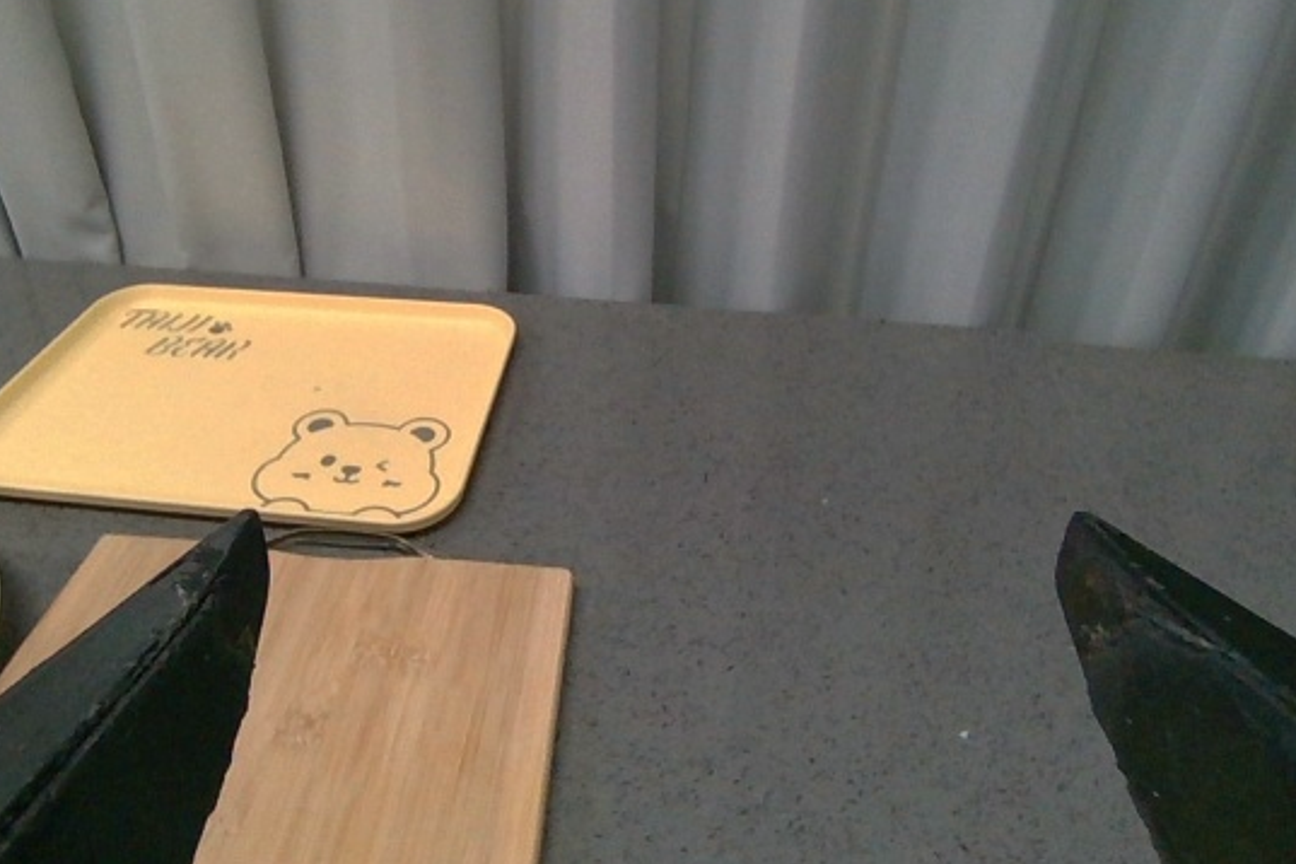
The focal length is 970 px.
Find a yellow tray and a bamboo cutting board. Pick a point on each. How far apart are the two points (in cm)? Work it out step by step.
Yellow tray: at (317, 411), depth ≈ 59.2 cm
Bamboo cutting board: at (394, 744), depth ≈ 37.5 cm
Gap across the image ≈ 14.0 cm
Depth gap = 59.2 - 37.5 = 21.7 cm
Straight-line distance = √(gap across the image² + depth gap²) = √(14.0² + 21.7²) = 25.8 cm
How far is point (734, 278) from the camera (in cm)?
72.4
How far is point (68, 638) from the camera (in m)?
0.425
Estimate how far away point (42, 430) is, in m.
0.581
